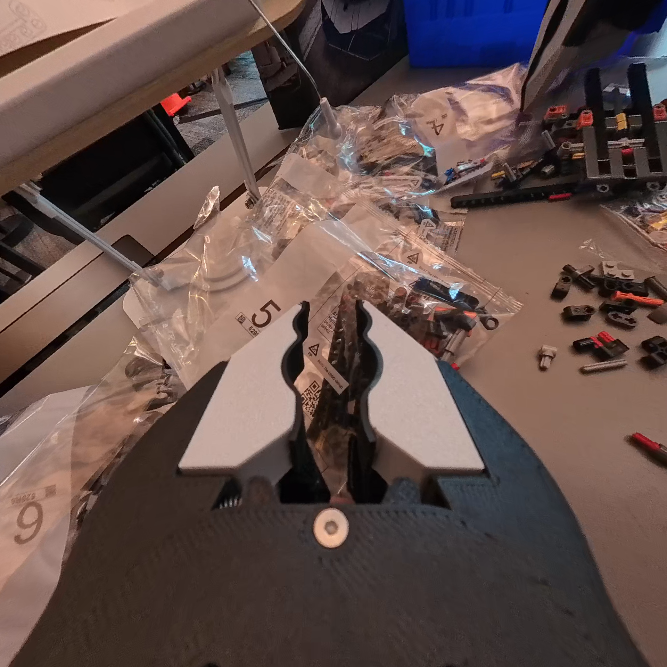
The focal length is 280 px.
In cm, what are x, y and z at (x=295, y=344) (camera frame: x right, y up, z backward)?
(-1.4, -0.4, -10.2)

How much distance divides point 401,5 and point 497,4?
0.526 feet

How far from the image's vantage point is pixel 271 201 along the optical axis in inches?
11.82

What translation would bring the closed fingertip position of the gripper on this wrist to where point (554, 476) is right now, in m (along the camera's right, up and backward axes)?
(0.122, -0.094, -0.002)

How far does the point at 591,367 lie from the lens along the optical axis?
6.74 inches

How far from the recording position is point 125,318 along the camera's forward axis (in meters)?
0.306

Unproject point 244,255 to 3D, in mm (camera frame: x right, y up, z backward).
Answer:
(-93, 81, -290)

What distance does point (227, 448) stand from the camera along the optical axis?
66 mm

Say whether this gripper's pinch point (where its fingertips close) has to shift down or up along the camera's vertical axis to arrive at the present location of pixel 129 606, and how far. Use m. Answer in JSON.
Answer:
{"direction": "down", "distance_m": 0.055}

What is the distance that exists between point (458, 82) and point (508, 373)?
1.387ft

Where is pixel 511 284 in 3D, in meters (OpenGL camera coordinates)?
(0.138, 0.038, -0.216)

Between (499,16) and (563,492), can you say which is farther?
(499,16)

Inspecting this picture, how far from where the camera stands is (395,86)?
1.376ft

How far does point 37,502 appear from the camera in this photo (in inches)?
6.39

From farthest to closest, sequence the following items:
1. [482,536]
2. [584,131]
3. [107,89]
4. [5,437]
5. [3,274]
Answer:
[3,274], [584,131], [5,437], [107,89], [482,536]

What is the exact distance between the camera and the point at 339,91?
1.355 feet

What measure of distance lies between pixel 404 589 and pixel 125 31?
0.237 m

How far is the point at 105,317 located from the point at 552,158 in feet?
1.572

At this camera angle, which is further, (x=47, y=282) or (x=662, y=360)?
(x=47, y=282)

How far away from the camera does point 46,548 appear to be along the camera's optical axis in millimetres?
154

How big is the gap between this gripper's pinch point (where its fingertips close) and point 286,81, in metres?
0.403

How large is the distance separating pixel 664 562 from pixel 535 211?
243 mm

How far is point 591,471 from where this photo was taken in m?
0.151

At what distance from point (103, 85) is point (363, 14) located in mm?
415

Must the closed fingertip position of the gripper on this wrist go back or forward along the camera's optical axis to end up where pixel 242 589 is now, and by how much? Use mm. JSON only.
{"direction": "back", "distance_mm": 109}

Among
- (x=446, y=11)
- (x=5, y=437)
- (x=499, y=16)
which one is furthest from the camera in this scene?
(x=446, y=11)

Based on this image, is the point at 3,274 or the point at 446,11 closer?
the point at 446,11
